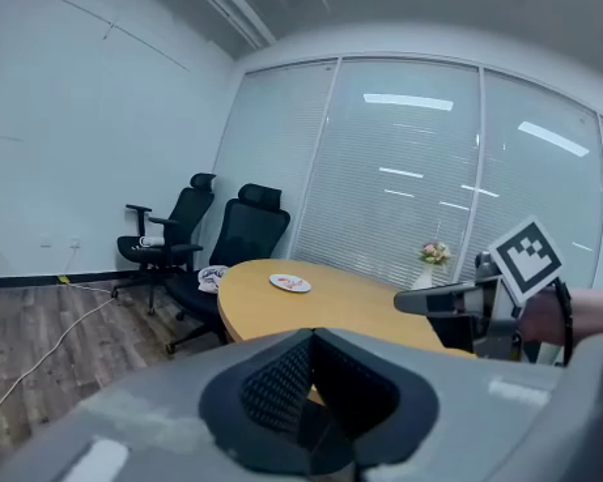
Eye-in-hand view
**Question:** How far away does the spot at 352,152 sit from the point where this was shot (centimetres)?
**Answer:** Roughly 122.9 cm from the viewpoint.

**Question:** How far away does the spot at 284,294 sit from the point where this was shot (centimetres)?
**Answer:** Roughly 63.2 cm from the viewpoint.

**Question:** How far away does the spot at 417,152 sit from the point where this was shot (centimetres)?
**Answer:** Roughly 104.1 cm from the viewpoint.

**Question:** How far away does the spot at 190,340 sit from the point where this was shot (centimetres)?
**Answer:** Roughly 117.2 cm from the viewpoint.

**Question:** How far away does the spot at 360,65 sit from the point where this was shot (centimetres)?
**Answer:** Roughly 115.3 cm from the viewpoint.

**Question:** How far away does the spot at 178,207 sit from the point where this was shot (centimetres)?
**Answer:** Roughly 168.7 cm from the viewpoint.

